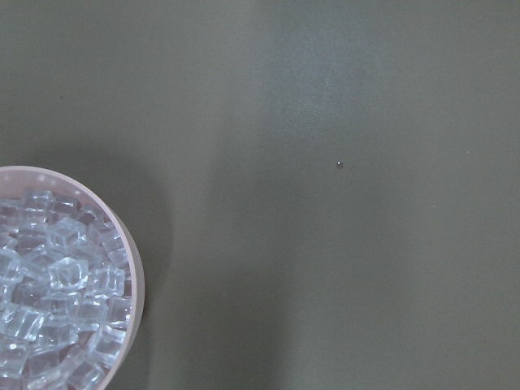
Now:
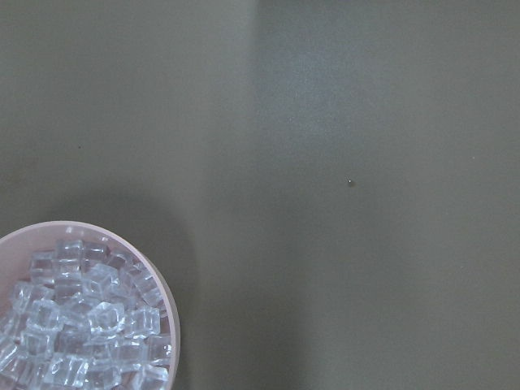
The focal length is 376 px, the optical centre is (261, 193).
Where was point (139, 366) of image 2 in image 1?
[97, 326]
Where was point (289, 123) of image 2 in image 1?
[283, 96]
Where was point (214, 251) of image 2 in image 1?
[190, 219]
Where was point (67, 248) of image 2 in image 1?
[35, 197]
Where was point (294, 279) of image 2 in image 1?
[269, 257]
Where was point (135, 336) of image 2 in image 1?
[97, 296]
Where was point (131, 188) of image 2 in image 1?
[111, 146]
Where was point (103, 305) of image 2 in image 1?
[67, 260]
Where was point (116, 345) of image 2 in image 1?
[76, 303]
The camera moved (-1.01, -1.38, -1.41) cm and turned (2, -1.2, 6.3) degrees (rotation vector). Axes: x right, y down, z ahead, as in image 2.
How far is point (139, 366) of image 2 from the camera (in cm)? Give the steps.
Match in image 1: (97, 326)
Lens distortion: small
With the camera's turn undone = (97, 326) rotated by (-2, 1.2, -6.3) degrees = (120, 357)
Parallax in x = 120 - 139 = -19 px
Pixels from centre = 120 - 261 = -141 px
Depth = (focal length * move right - pixels from centre * move ahead) / parallax = (376 * (-1.01) - (-141) * (-1.41)) / (-19) = (-379.76 - 198.81) / (-19) = -578.57 / (-19) = 30.5 cm
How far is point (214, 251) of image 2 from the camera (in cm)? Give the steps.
Match in image 1: (190, 219)
Lens distortion: small
With the camera's turn undone = (190, 219) rotated by (-2, 1.2, -6.3) degrees = (202, 239)
Parallax in x = 202 - 214 = -12 px
Pixels from centre = 202 - 261 = -59 px
Depth = (focal length * move right - pixels from centre * move ahead) / parallax = (376 * (-1.01) - (-59) * (-1.41)) / (-12) = (-379.76 - 83.19) / (-12) = -462.95 / (-12) = 38.6 cm
